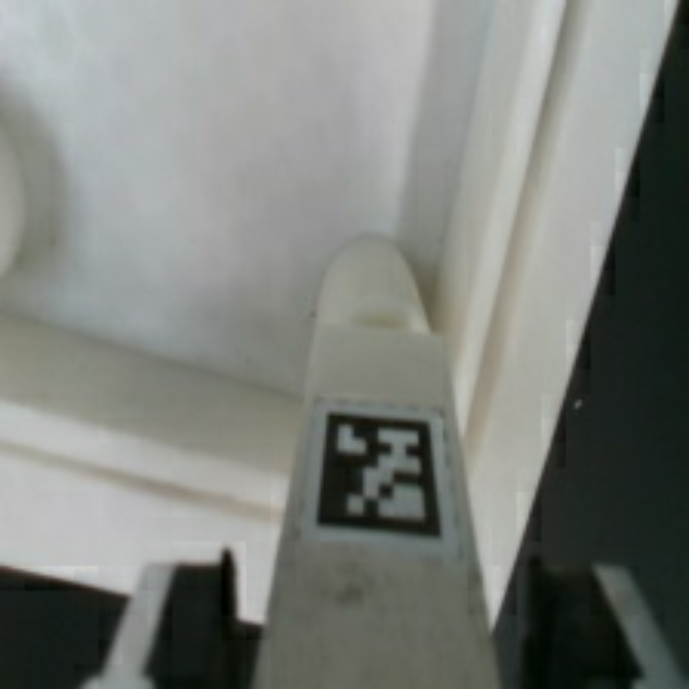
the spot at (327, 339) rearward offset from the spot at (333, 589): 40 millimeters.
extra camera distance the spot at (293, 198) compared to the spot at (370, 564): 69 millimeters.
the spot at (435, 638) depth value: 66 millimeters.
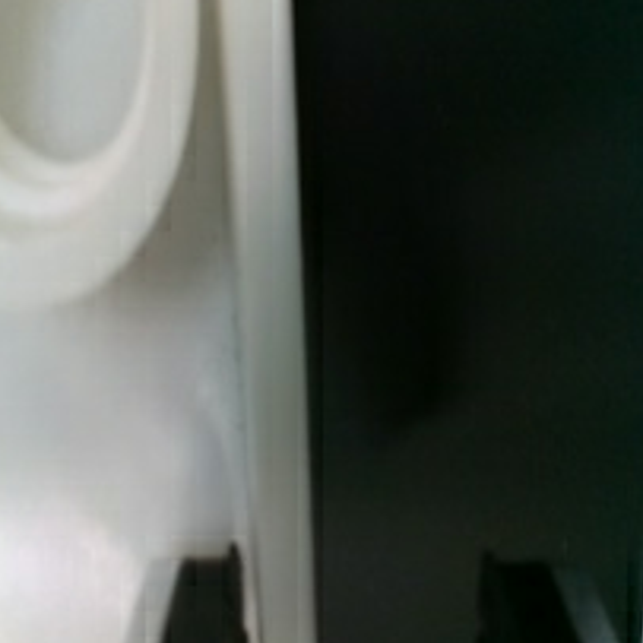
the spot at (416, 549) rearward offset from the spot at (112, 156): 20 millimeters.
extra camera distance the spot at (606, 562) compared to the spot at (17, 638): 35 millimeters.
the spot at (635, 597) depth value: 123 millimeters.
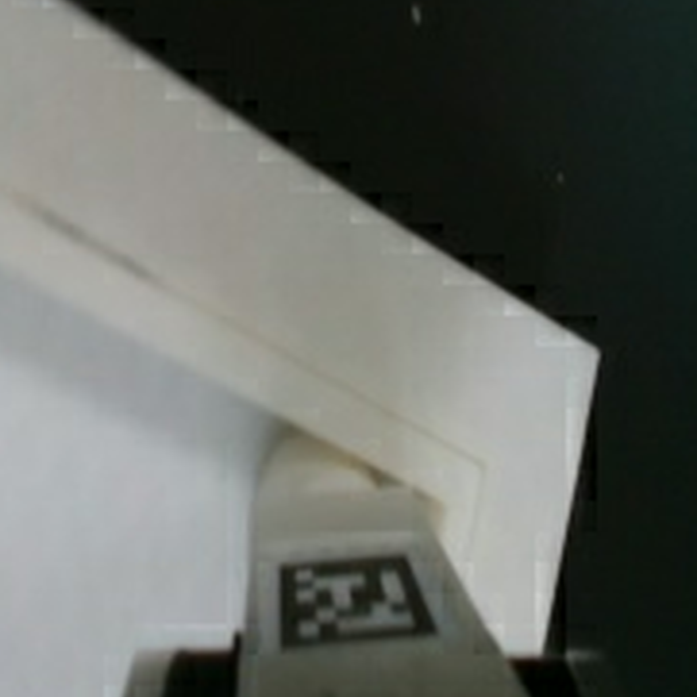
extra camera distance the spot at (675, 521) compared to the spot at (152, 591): 28 millimeters.
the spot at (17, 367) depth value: 134 millimeters.
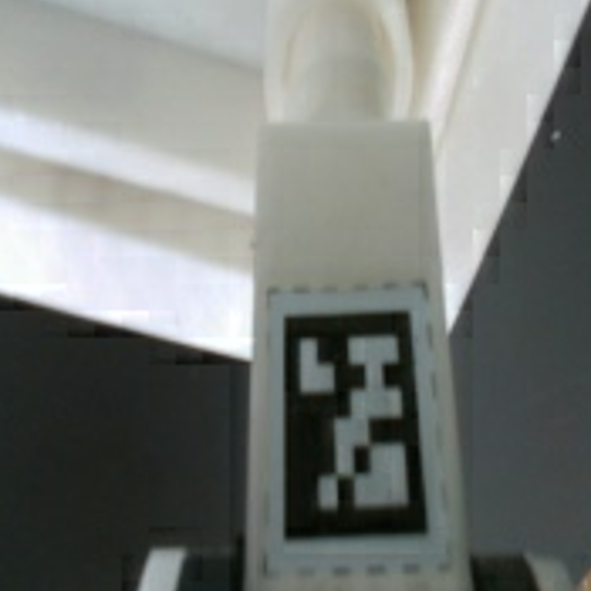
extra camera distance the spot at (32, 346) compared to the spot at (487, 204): 70 millimeters.
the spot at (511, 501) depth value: 253 millimeters.
